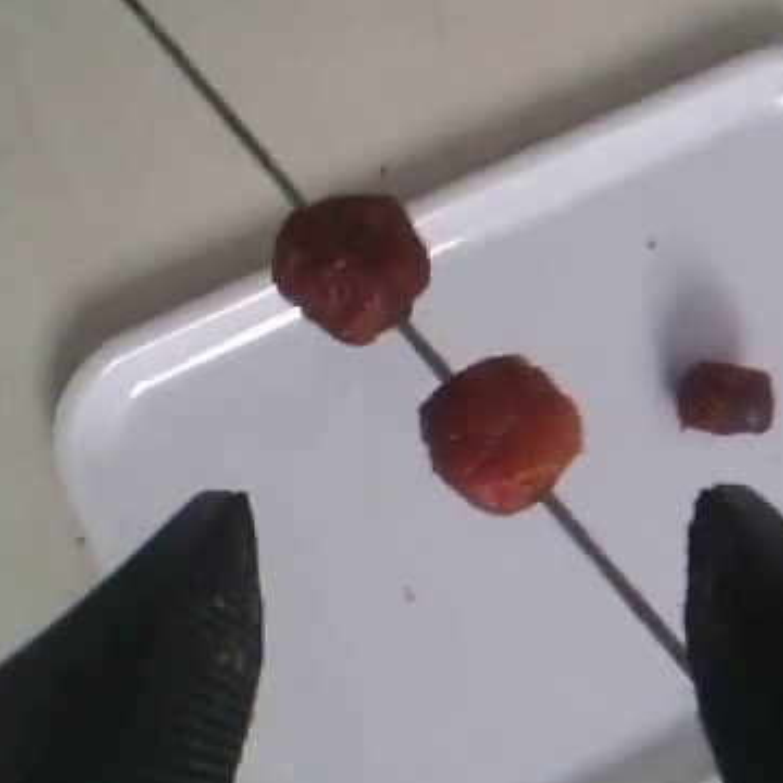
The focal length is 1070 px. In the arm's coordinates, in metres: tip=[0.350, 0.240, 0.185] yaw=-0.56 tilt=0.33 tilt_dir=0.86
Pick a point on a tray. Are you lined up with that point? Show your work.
Tray: pixel (460, 686)
Where the gripper would land: (421, 362)
Offset right in the image ≈ 0.013 m
Offset up in the image ≈ -0.097 m
Image right, in the arm's axes = (cos(yaw), sin(yaw)) = (cos(-0.56), sin(-0.56)) = (0.847, -0.531)
Image up, in the arm's axes = (-sin(yaw), cos(yaw)) = (0.531, 0.847)
Move = offset right * image right + offset up * image up = 0.013 * (0.847, -0.531) + (-0.097) * (0.531, 0.847) = (-0.040, -0.089) m
New position = tip + move = (0.350, 0.240) + (-0.040, -0.089) = (0.310, 0.151) m
Distance to move = sqrt((-0.040)^2 + (-0.089)^2) = 0.098 m
Lined up (within 0.02 m)? 0.098 >= 0.02, so no
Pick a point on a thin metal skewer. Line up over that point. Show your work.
Thin metal skewer: pixel (629, 599)
Where the gripper would land: (421, 362)
Offset right in the image ≈ 0.065 m
Offset up in the image ≈ -0.071 m
Image right, in the arm's axes = (cos(yaw), sin(yaw)) = (cos(-0.56), sin(-0.56)) = (0.847, -0.531)
Image up, in the arm's axes = (-sin(yaw), cos(yaw)) = (0.531, 0.847)
Move = offset right * image right + offset up * image up = 0.065 * (0.847, -0.531) + (-0.071) * (0.531, 0.847) = (0.017, -0.095) m
New position = tip + move = (0.350, 0.240) + (0.017, -0.095) = (0.367, 0.145) m
Distance to move = sqrt(0.017^2 + (-0.095)^2) = 0.097 m
Already lined up (within 0.02 m)? 0.097 >= 0.02, so no
